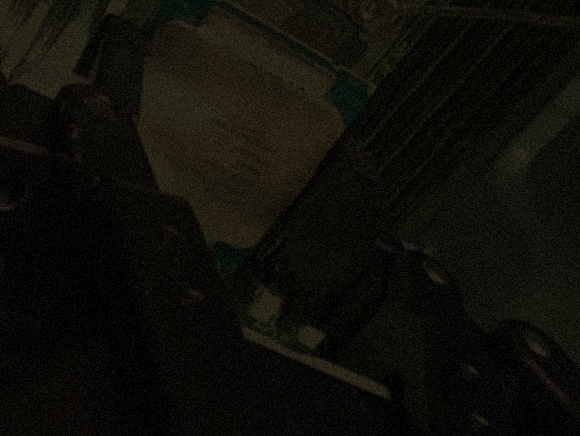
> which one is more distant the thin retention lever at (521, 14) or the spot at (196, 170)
The thin retention lever at (521, 14) is the farther one.
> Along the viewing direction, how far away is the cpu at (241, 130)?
Somewhere near 150 millimetres.
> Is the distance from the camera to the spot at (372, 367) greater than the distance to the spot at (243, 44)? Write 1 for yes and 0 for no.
0
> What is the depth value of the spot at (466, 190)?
About 255 millimetres from the camera.
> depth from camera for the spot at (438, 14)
I'd say 219 millimetres.
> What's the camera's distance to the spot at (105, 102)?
114 millimetres, roughly.
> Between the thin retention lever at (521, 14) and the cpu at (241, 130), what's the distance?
Close to 107 millimetres.
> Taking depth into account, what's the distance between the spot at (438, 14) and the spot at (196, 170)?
Best guess: 103 millimetres.
